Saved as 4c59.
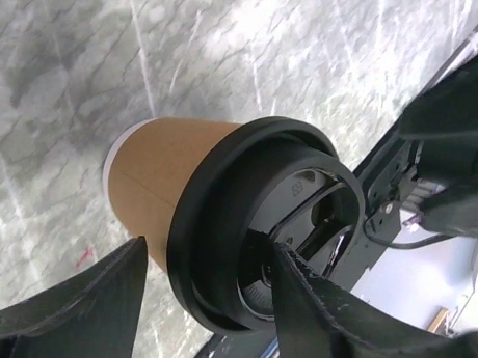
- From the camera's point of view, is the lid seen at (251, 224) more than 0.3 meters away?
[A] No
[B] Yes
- [A]
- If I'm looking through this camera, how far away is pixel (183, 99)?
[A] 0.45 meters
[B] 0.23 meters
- [B]
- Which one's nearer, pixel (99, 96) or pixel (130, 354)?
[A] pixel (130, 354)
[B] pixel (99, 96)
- [A]
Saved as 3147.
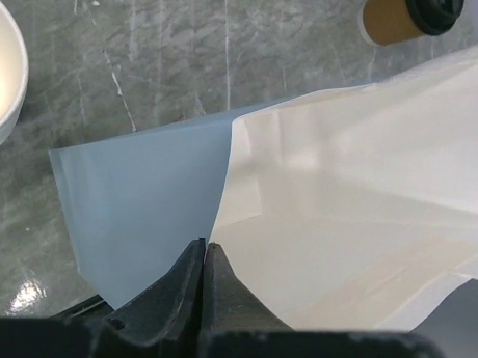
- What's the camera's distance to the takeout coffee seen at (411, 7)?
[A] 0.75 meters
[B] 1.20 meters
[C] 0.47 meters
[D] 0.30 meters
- [C]
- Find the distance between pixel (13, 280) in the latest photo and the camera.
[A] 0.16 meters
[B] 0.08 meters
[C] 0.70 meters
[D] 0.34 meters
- [D]
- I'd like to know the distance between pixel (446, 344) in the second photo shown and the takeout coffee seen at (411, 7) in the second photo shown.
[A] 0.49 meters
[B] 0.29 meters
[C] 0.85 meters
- [A]
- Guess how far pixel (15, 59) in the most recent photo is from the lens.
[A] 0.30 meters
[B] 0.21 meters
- [B]
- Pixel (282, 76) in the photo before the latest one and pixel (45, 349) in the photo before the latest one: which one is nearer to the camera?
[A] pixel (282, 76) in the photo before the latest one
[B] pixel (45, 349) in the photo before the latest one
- [B]
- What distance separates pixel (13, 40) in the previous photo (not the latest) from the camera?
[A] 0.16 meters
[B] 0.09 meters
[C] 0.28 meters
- [A]
